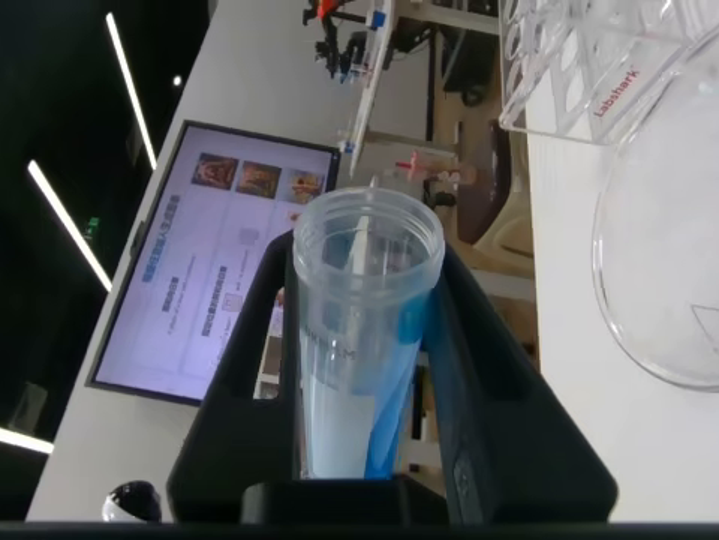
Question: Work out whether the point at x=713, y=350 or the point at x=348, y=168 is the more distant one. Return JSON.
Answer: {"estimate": "point at x=348, y=168"}

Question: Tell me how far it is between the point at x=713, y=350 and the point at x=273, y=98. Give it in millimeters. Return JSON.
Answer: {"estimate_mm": 4078}

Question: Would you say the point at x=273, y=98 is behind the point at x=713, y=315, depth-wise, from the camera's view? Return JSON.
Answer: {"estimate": true}

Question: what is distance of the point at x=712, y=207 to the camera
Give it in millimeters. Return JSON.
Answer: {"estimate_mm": 242}

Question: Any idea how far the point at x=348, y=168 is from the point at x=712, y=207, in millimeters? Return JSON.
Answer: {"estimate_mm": 3594}

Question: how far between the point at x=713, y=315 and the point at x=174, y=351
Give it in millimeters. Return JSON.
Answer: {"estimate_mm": 2801}

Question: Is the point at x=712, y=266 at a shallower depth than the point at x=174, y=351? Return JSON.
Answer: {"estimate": true}

